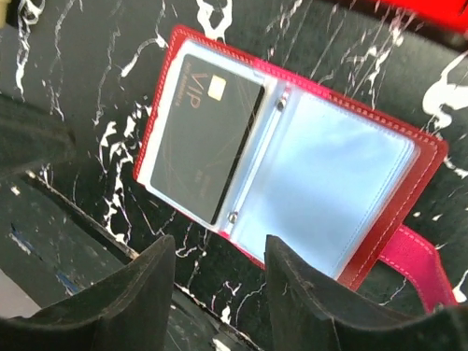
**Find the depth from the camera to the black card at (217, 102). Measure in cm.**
I'd estimate 19.9 centimetres.

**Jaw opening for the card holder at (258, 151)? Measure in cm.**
About 9.9 centimetres.

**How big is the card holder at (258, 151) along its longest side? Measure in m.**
My estimate is 0.155 metres.

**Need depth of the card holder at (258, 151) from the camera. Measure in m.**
Estimated at 0.193 metres.

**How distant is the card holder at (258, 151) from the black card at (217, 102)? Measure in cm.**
About 3.5 centimetres, straight-line.

